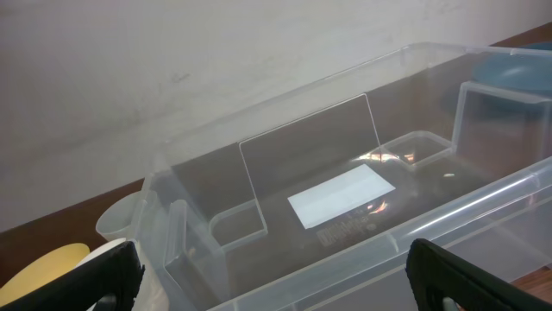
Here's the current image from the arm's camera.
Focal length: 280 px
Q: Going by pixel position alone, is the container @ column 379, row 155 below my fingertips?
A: no
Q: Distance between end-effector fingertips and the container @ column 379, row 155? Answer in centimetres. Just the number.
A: 36.0
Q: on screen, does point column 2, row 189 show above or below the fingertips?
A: above
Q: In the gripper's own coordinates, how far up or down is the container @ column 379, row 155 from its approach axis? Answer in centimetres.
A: down: 11.2
